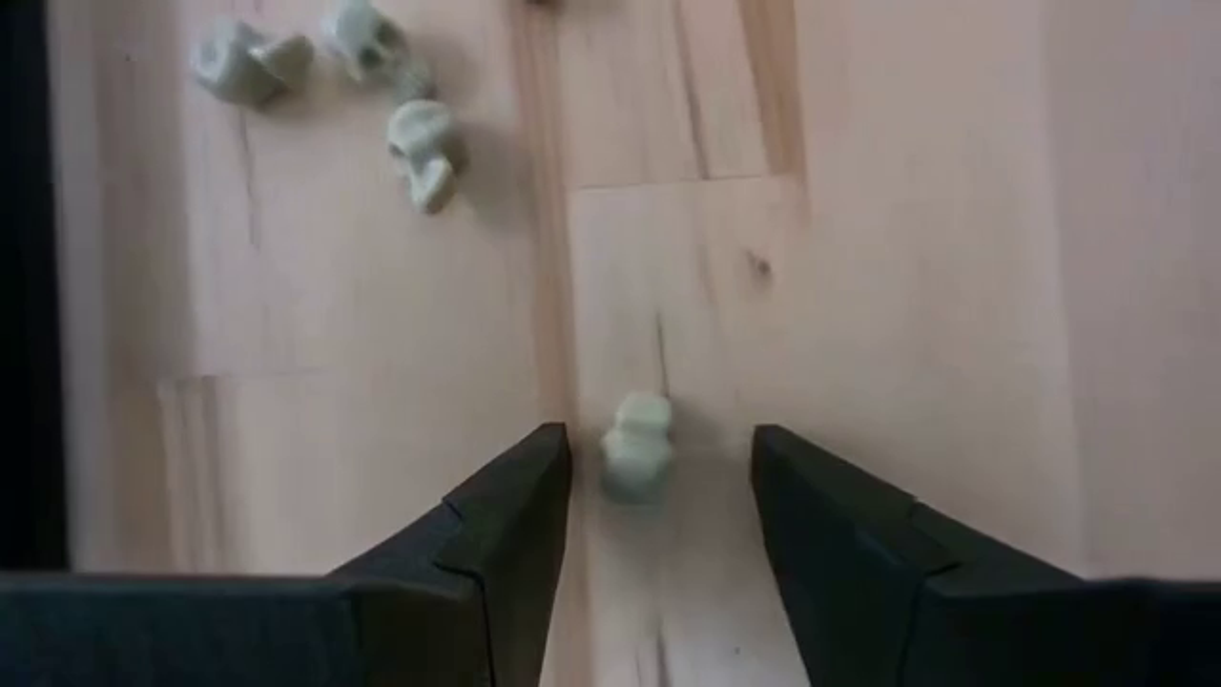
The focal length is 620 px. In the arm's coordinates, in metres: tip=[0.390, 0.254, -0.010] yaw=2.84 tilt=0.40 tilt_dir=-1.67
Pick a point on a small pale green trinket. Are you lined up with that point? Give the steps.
Small pale green trinket: at (636, 445)
Spot straight below the gripper: (671, 456)
Error right in the picture ≈ -0.006 m
Error up in the picture ≈ 0.001 m
Picture right, in the arm's axes = (cos(yaw), sin(yaw)) = (cos(2.84), sin(2.84)) = (-0.955, 0.297)
Picture up, in the arm's axes = (-sin(yaw), cos(yaw)) = (-0.297, -0.955)
Move = error right × picture right + error up × picture up = -0.006 × (-0.955, 0.297) + 0.001 × (-0.297, -0.955) = (0.005, -0.003) m
New position = tip + move = (0.390, 0.254) + (0.005, -0.003) = (0.395, 0.251) m
Distance to move = √(0.005² + (-0.003)²) = 0.006 m
Lined up (within 0.02 m)? 0.006 < 0.02, so yes
